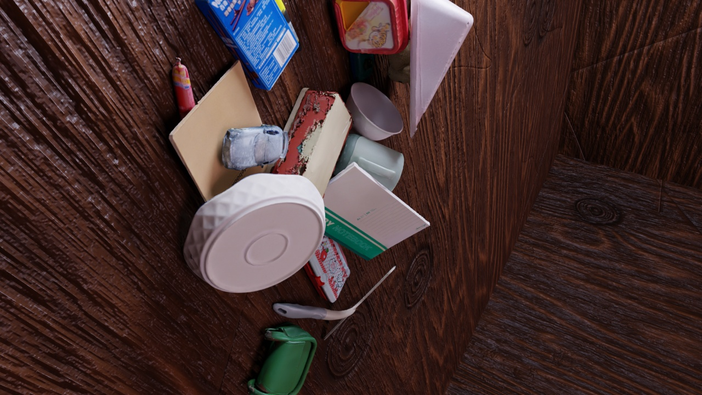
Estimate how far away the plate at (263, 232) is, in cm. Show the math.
Endpoints: (187, 233), (324, 232)
Actual size ≈ 18.9 cm
Size in pixels = √((324 − 187)² + (233 − 232)²) = 137 px
Focal length ≈ 500 px
Distance = focal length × actual size ÷ size in pixels = 500 × 18.9 ÷ 137 = 69.0 cm
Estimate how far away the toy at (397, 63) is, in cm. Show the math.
Endpoints: (409, 42), (409, 82)
Actual size ≈ 7.6 cm
Size in pixels = 82 − 42 = 40 px
Distance = focal length × actual size ÷ size in pixels = 500 × 7.6 ÷ 40 = 95.0 cm
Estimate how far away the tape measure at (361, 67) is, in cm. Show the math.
Endpoints: (361, 53), (361, 81)
Actual size ≈ 4.9 cm
Size in pixels = 81 − 53 = 28 px
Distance = focal length × actual size ÷ size in pixels = 500 × 4.9 ÷ 28 = 87.5 cm
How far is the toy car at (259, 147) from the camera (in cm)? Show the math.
Endpoints: (221, 151), (288, 143)
Actual size ≈ 9.1 cm
Size in pixels = √((288 − 221)² + (151 − 143)²) = 67 px
Distance = focal length × actual size ÷ size in pixels = 500 × 9.1 ÷ 67 = 67.9 cm
